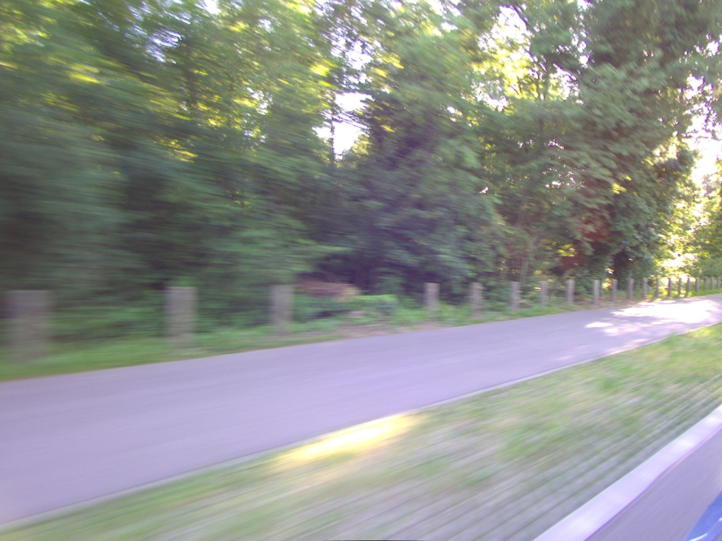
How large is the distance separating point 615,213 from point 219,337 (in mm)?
15590

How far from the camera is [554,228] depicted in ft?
47.6

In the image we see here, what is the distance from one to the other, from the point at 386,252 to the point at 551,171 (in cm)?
596

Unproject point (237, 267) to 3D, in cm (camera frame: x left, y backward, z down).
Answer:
(207, -759, -6)

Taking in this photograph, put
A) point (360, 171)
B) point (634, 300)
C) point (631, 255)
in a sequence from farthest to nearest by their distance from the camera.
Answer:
point (631, 255)
point (634, 300)
point (360, 171)

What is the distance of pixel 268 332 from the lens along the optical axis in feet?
25.0

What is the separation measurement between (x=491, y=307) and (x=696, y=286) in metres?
20.4

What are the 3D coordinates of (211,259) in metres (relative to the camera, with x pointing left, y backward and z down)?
(2.60, -7.94, -0.19)

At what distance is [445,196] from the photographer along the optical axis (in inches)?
411

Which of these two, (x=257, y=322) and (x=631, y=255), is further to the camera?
(x=631, y=255)

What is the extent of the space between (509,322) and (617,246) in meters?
9.05

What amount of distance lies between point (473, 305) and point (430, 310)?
1595mm

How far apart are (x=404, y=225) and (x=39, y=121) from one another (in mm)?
8209

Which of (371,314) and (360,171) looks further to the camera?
(360,171)

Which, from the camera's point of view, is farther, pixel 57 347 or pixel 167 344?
pixel 167 344

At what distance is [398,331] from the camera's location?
8.75 m

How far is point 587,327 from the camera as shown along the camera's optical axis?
9.80 metres

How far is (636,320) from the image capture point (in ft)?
37.1

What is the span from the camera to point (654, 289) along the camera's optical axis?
71.5 ft

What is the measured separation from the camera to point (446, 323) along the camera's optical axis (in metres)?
9.77

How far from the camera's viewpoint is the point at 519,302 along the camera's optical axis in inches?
526

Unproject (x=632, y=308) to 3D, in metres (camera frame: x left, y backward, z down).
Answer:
(-8.80, -14.16, 1.17)

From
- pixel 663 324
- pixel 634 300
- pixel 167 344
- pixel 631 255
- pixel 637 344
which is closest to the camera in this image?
pixel 167 344
